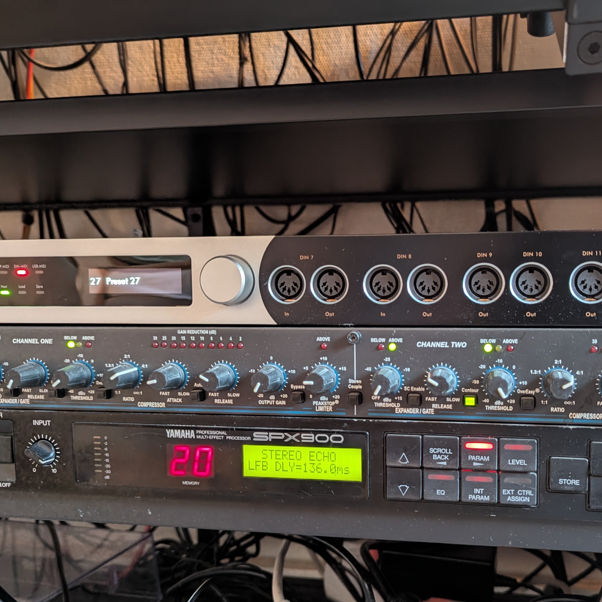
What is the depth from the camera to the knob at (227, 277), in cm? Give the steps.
Edges: (199, 280), (254, 280)
Real size parallel to the image plane ~ 2.7 cm
Size in pixels = 254 - 199 = 55 px
Focal length ~ 670 px
Depth = focal length * real size / size in pixels = 670 * 2.7 / 55 = 32.9 cm
